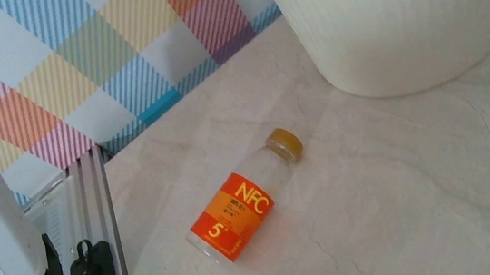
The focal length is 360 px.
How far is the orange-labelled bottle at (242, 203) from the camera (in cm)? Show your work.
True span ≈ 15.5 cm
Edges: (206, 253), (293, 134)
Span in pixels = √((293 - 206)² + (253 - 134)²) = 147 px
Distance from the camera = focal length · true span / span in pixels = 360 · 15.5 / 147 = 38.0 cm
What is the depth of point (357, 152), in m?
0.381
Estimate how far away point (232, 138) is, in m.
0.484
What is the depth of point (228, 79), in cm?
54.9
